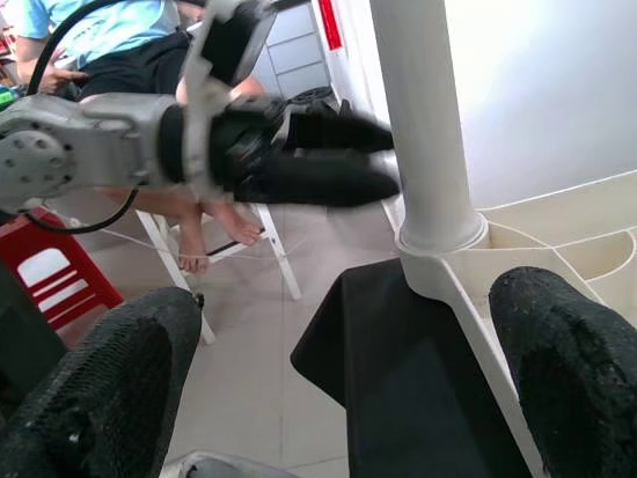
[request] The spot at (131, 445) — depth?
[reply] 2.8 inches.
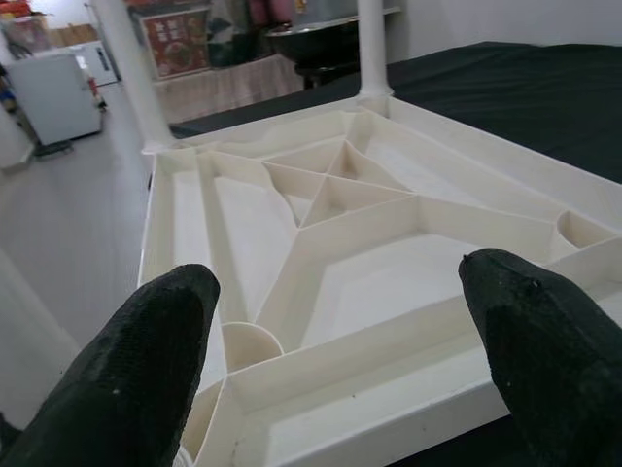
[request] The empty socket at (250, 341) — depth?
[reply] 7.4 inches.
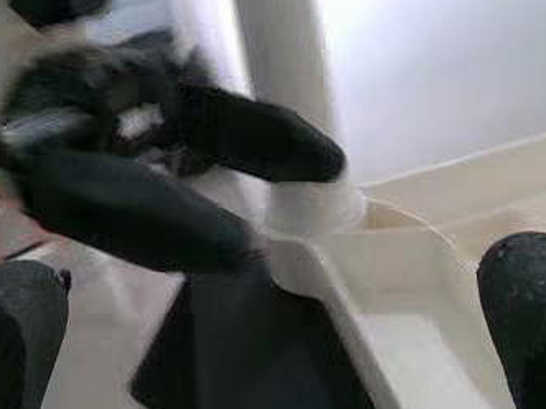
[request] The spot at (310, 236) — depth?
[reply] 13.2 inches.
